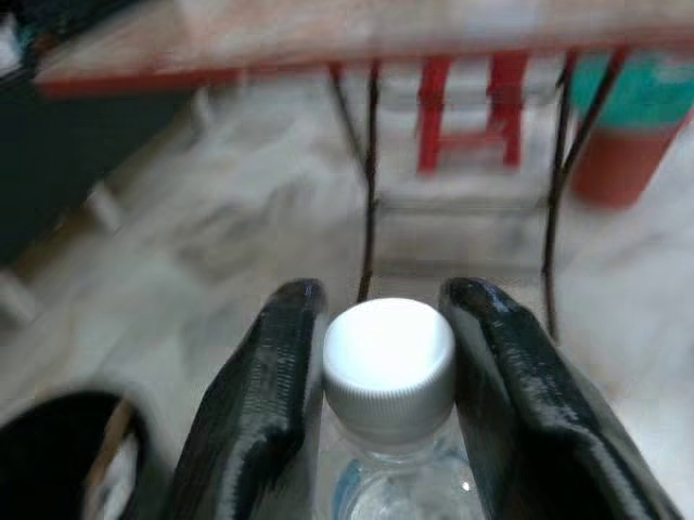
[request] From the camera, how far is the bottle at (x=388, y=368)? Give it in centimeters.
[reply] 8.1 cm.
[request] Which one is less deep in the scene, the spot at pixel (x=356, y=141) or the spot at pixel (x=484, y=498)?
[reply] The spot at pixel (x=484, y=498).
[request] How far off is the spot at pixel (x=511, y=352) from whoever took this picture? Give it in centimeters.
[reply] 6.5 cm.
